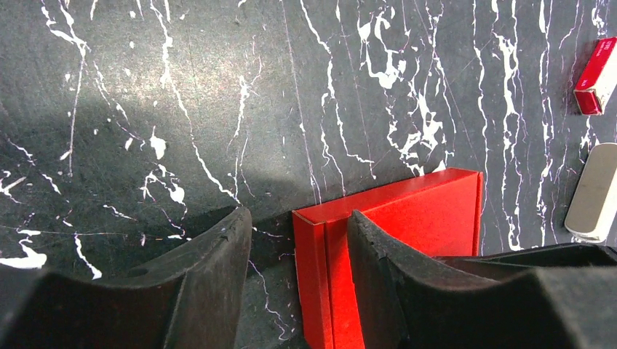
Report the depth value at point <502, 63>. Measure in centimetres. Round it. 24 cm
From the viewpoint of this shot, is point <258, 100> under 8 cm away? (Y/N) N
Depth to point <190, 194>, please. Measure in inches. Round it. 6 in
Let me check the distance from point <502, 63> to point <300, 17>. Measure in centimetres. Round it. 18 cm
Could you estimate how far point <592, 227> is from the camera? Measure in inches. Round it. 13 in
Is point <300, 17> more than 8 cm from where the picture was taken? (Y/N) Y
